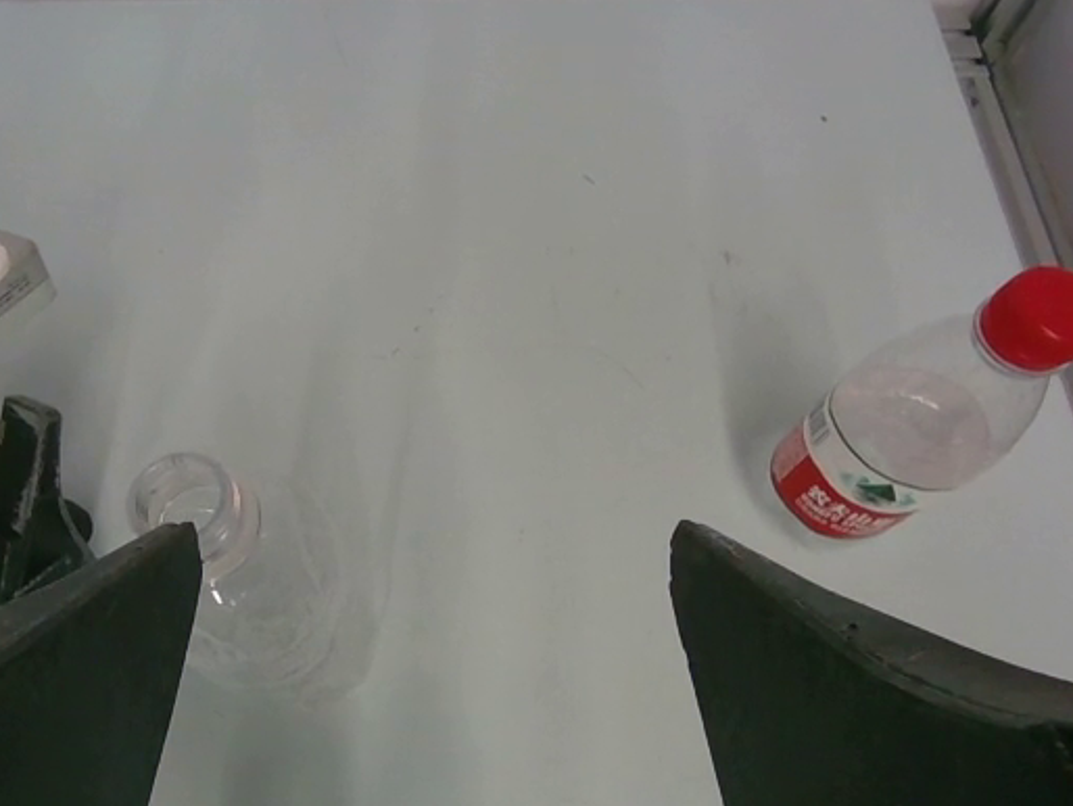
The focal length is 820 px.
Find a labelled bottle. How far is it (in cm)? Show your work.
Location: (940, 404)
Endpoints: (903, 337), (984, 468)
Size in pixels = sqrt((984 - 903)**2 + (468 - 337)**2) = 154 px
Physical size ~ 6.0 cm
Distance = focal length * physical size / size in pixels = 820 * 6.0 / 154 = 31.9 cm
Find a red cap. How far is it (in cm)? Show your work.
Location: (1038, 322)
Endpoints: (1037, 268), (1037, 372)
Size in pixels = 372 - 268 = 104 px
Physical size ~ 3.4 cm
Distance = focal length * physical size / size in pixels = 820 * 3.4 / 104 = 26.8 cm
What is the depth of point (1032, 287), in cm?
25.9
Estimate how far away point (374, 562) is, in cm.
40.8
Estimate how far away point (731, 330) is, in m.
0.461
